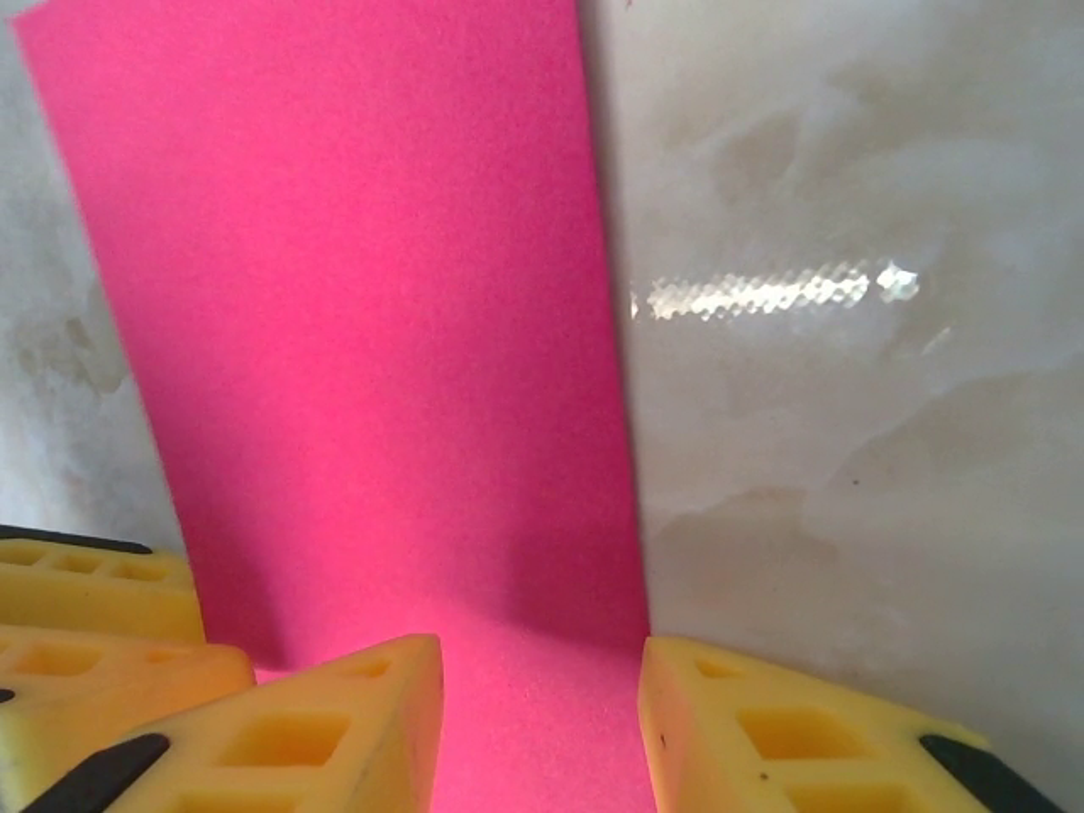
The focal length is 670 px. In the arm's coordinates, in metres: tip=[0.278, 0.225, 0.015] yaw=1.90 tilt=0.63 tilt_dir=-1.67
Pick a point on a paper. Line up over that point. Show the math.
Paper: pixel (356, 322)
Going straight down, the gripper lands at: (569, 645)
Offset right in the picture ≈ -0.038 m
Offset up in the picture ≈ 0.047 m
Picture right, in the arm's axes = (cos(yaw), sin(yaw)) = (cos(1.90), sin(1.90)) = (-0.323, 0.946)
Picture up, in the arm's axes = (-sin(yaw), cos(yaw)) = (-0.946, -0.323)
Move = offset right * picture right + offset up * picture up = -0.038 * (-0.323, 0.946) + 0.047 * (-0.946, -0.323) = (-0.032, -0.051) m
New position = tip + move = (0.278, 0.225) + (-0.032, -0.051) = (0.246, 0.174) m
Length of the move = sqrt((-0.032)^2 + (-0.051)^2) = 0.060 m
Lined up to begin with (within 0.02 m)? 0.060 >= 0.02, so no
